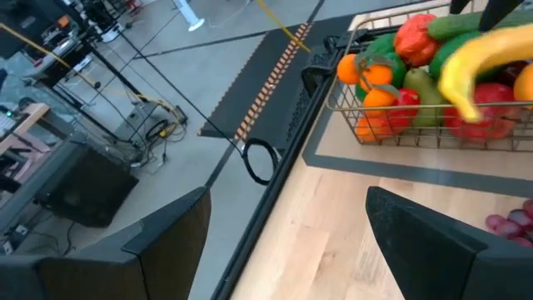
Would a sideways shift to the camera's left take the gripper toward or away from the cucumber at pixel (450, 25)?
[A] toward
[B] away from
[B]
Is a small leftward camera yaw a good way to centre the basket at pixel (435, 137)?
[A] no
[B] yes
[A]
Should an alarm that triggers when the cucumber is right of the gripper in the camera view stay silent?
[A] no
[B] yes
[A]
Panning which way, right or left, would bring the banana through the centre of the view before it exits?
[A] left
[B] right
[B]
